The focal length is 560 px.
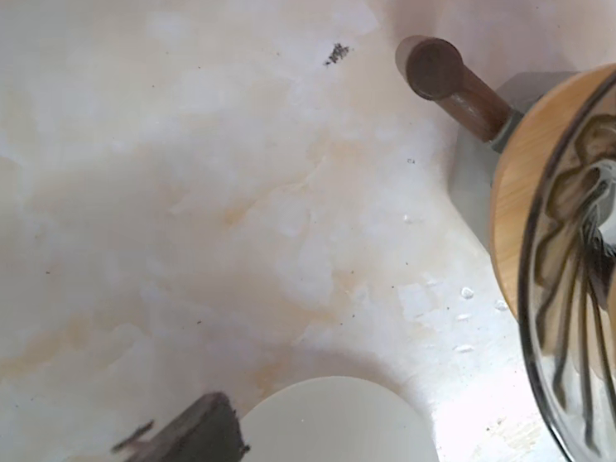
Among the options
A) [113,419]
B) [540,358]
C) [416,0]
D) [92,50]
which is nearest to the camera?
[540,358]

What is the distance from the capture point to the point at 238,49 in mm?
271

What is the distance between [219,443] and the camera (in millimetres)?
108

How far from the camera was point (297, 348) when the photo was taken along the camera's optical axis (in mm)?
293

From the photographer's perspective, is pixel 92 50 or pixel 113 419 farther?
pixel 113 419

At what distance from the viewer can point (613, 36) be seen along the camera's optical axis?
0.243 m

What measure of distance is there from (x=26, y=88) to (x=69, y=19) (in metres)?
0.033

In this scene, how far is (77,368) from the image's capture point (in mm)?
306

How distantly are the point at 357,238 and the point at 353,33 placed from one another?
0.092m

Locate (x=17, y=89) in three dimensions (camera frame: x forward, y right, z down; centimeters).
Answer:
(28.6, -11.8, -6.1)

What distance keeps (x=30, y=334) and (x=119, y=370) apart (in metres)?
0.039

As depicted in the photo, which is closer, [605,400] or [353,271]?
[605,400]

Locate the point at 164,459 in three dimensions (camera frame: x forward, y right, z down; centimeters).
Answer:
(9.4, -1.7, 2.8)

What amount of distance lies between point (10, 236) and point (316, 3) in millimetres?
160

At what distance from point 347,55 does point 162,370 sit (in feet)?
0.516

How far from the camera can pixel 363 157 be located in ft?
0.893

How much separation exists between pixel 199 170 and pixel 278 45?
0.064 metres

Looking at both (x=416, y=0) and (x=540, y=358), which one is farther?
(x=416, y=0)

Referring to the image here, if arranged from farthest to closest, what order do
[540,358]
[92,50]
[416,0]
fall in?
[92,50], [416,0], [540,358]

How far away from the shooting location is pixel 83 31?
0.278m

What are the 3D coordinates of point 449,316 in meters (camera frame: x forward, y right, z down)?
(0.281, 0.070, 0.040)

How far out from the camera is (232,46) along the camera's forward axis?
0.889ft

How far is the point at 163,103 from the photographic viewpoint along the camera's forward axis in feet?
0.918
